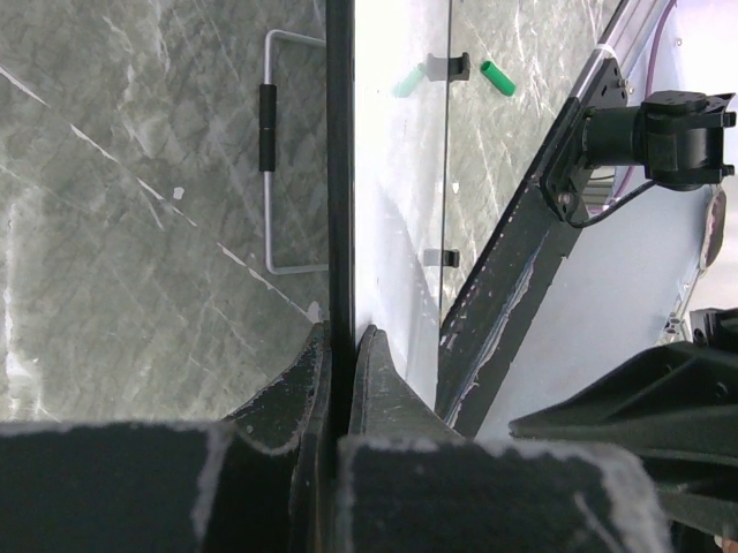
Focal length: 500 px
Comparing how far the surface at 200,392 and the surface at 638,63 are from the camera, the farther is the surface at 638,63.
The depth of the surface at 50,174 is 24.5 cm.
Taking depth into account, the surface at 50,174 and the surface at 635,54 are 66.8 cm apart.
The surface at 635,54 has a depth from the camera of 62.6 cm.
